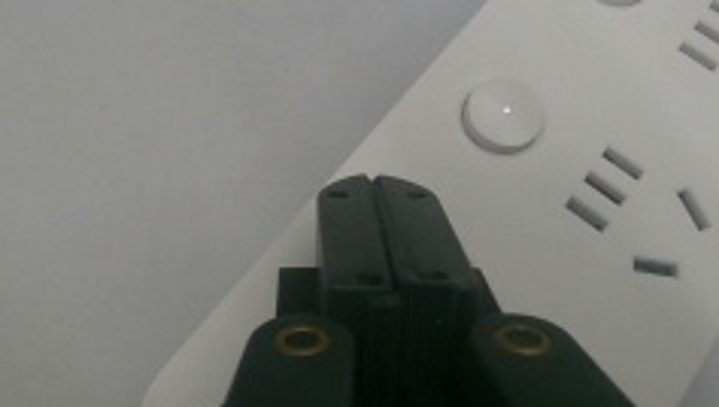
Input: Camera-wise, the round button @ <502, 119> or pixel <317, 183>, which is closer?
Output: the round button @ <502, 119>
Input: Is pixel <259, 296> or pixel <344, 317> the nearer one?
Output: pixel <344, 317>
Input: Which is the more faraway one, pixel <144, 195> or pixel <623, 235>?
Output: pixel <144, 195>
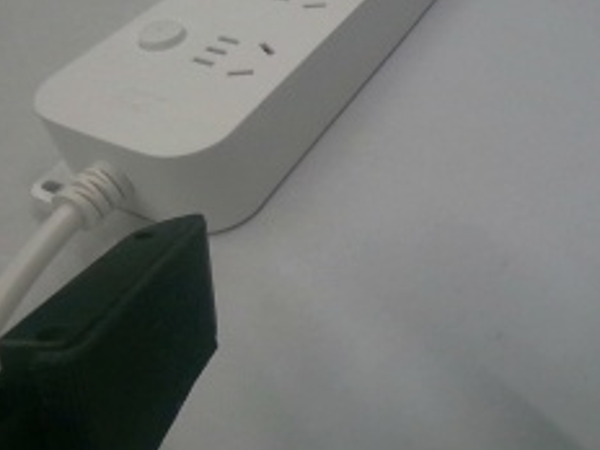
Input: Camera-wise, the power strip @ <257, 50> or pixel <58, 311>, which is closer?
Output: pixel <58, 311>
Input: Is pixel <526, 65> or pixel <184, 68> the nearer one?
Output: pixel <184, 68>
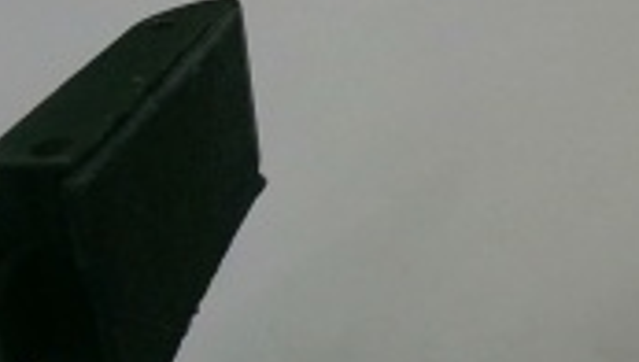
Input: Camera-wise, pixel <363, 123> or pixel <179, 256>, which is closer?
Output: pixel <179, 256>
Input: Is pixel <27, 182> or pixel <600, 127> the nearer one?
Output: pixel <27, 182>
